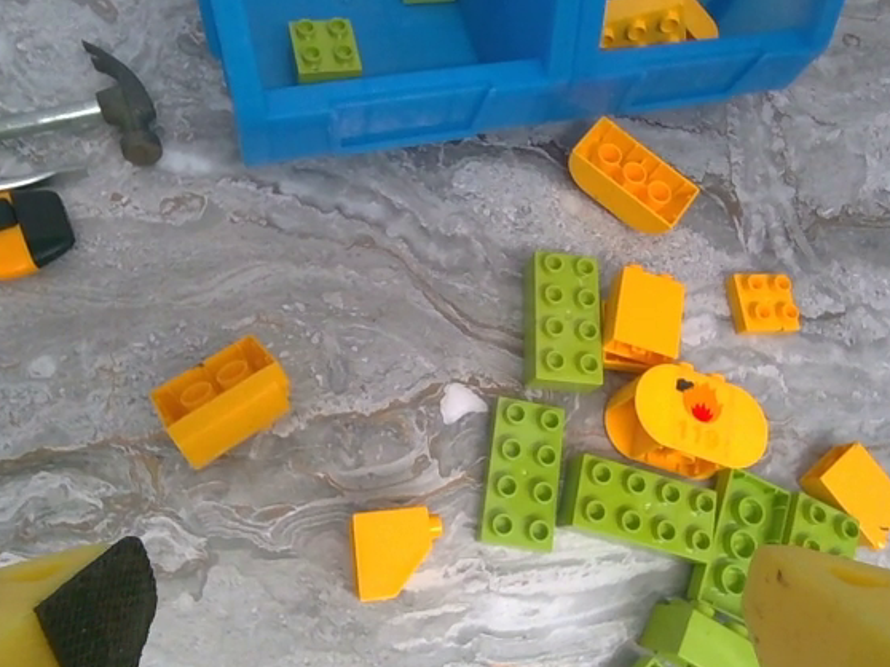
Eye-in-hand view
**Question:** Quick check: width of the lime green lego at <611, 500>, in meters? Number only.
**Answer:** 0.031

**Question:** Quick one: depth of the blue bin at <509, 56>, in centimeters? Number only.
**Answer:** 31.4

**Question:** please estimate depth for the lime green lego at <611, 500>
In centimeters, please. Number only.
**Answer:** 26.7

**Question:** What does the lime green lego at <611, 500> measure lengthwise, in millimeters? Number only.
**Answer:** 66

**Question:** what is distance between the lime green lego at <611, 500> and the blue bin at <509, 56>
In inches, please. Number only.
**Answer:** 8.7

